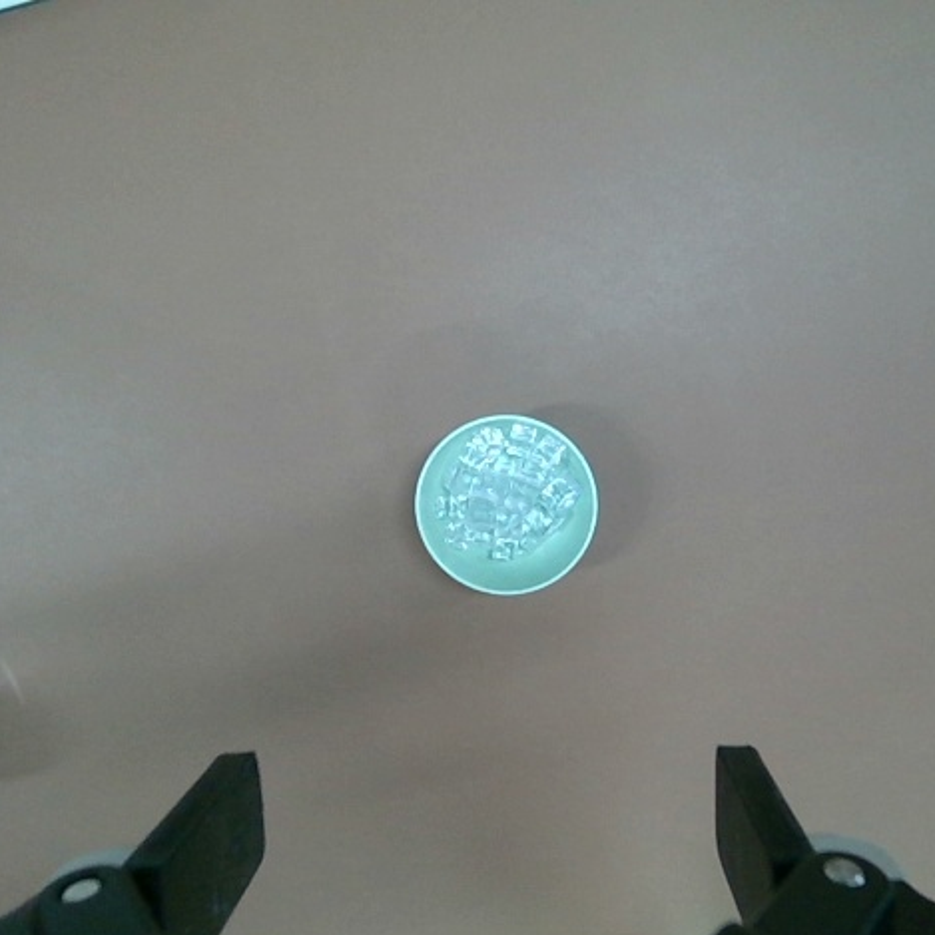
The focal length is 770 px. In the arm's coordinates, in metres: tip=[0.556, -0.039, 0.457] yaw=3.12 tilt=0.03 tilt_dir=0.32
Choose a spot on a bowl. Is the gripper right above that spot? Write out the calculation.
Bowl: pixel (441, 539)
Spot straight below the gripper: (536, 488)
Gap right in the picture ~ -0.073 m
Gap up in the picture ~ -0.038 m
Picture right, in the arm's axes = (cos(yaw), sin(yaw)) = (cos(3.12), sin(3.12)) = (-1.000, 0.022)
Picture up, in the arm's axes = (-sin(yaw), cos(yaw)) = (-0.022, -1.000)
Move = gap right * picture right + gap up * picture up = -0.073 * (-1.000, 0.022) + (-0.038) * (-0.022, -1.000) = (0.074, 0.036) m
Goal = tip + move = (0.556, -0.039) + (0.074, 0.036) = (0.630, -0.003) m
Length of the move = sqrt(0.074**2 + 0.036**2) = 0.082 m
Lined up (within 0.02 m)? 0.082 >= 0.02, so no
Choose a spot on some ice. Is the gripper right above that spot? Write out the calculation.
Ice: pixel (503, 495)
Spot straight below the gripper: (536, 488)
Gap right in the picture ~ -0.026 m
Gap up in the picture ~ -0.006 m
Picture right, in the arm's axes = (cos(yaw), sin(yaw)) = (cos(3.12), sin(3.12)) = (-1.000, 0.022)
Picture up, in the arm's axes = (-sin(yaw), cos(yaw)) = (-0.022, -1.000)
Move = gap right * picture right + gap up * picture up = -0.026 * (-1.000, 0.022) + (-0.006) * (-0.022, -1.000) = (0.026, 0.005) m
Goal = tip + move = (0.556, -0.039) + (0.026, 0.005) = (0.582, -0.034) m
Length of the move = sqrt(0.026**2 + 0.005**2) = 0.026 m
Lined up (within 0.02 m)? 0.026 >= 0.02, so no
